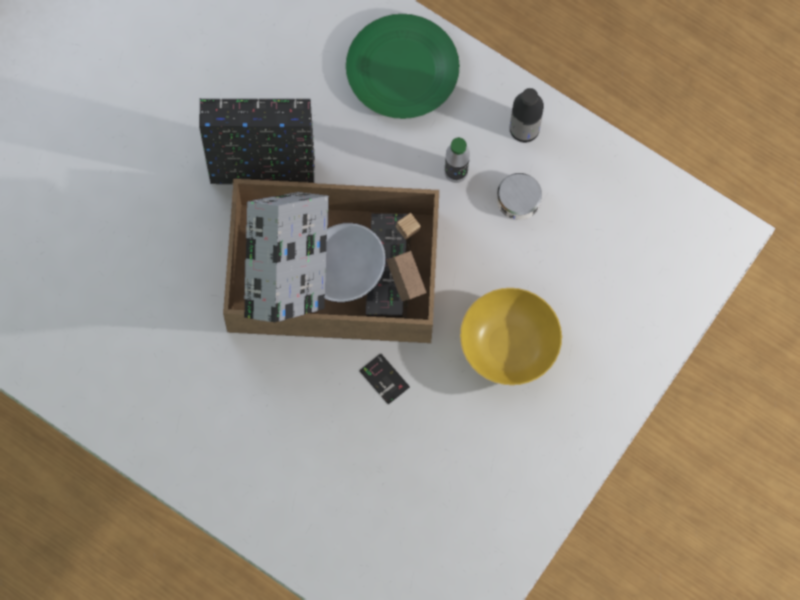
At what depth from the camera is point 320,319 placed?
13.492ft

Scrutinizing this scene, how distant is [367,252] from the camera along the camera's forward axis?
4.181m

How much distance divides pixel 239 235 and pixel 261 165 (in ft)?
0.490

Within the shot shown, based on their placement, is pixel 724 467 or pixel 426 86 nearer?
pixel 426 86

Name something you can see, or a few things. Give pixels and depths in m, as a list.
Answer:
- bottle [457,160]: 4.214 m

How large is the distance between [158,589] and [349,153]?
122.3 cm

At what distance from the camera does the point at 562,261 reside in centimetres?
427.2

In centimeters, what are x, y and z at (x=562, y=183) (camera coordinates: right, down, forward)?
(30.9, -22.1, 431.9)

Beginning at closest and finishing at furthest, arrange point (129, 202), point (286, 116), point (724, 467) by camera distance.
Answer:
point (286, 116) < point (129, 202) < point (724, 467)

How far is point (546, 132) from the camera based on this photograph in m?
4.350

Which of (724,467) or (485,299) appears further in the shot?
(724,467)

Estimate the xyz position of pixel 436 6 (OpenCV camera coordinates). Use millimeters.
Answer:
(87, -703, 5444)

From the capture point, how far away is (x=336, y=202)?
4255 mm

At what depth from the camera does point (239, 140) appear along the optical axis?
161.25 inches

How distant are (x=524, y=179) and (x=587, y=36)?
1.228 m

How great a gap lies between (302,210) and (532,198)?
0.492 m

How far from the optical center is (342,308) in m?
4.237

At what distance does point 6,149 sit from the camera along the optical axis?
4328 millimetres
